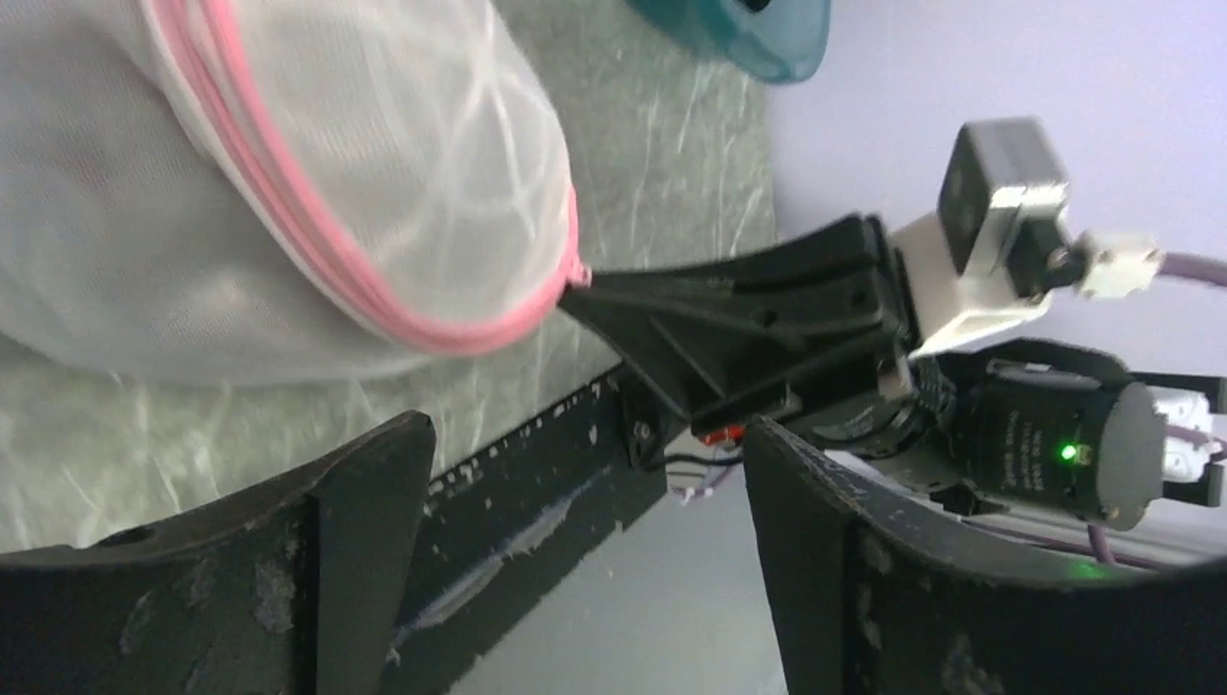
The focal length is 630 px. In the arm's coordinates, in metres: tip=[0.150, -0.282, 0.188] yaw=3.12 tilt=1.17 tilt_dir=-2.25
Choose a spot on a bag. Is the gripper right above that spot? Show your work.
Bag: at (288, 188)
Where the gripper would land: (242, 375)
Gap right in the image ≈ -0.040 m (as if seen from straight overhead; perspective puts the point's pixel right of the landing spot)
Gap up in the image ≈ 0.055 m
Image right, in the arm's axes = (cos(yaw), sin(yaw)) = (cos(3.12), sin(3.12)) = (-1.000, 0.022)
Image up, in the arm's axes = (-sin(yaw), cos(yaw)) = (-0.022, -1.000)
Move = gap right × image right + gap up × image up = -0.040 × (-1.000, 0.022) + 0.055 × (-0.022, -1.000) = (0.039, -0.056) m
Goal = tip + move = (0.150, -0.282) + (0.039, -0.056) = (0.189, -0.338) m
Length of the move = √(0.039² + (-0.056)²) = 0.068 m
Lined up (within 0.02 m)? 0.068 ≥ 0.02, so no
